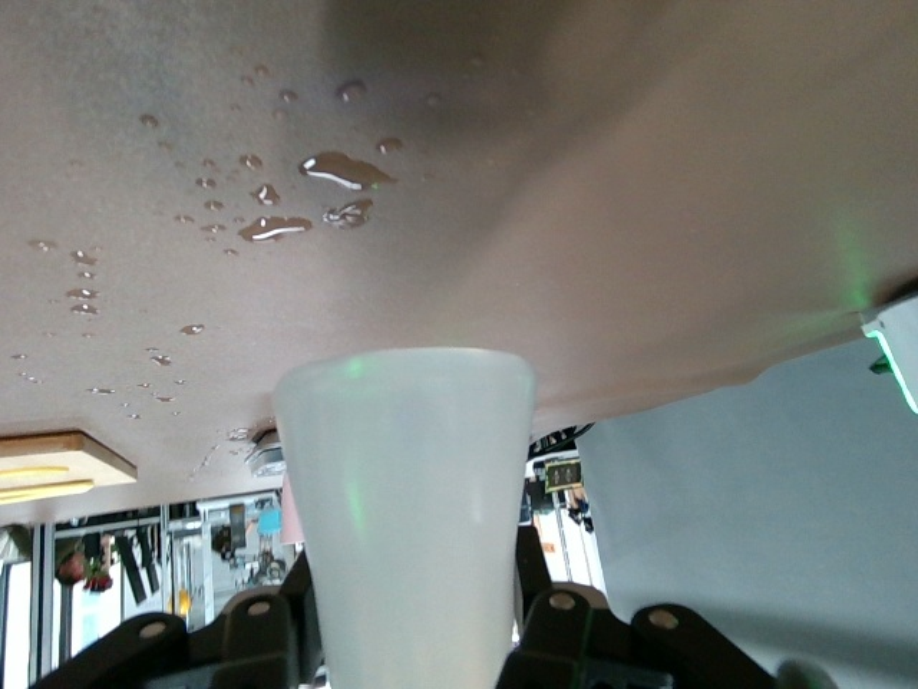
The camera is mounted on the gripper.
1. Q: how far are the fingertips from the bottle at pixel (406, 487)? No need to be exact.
6 cm
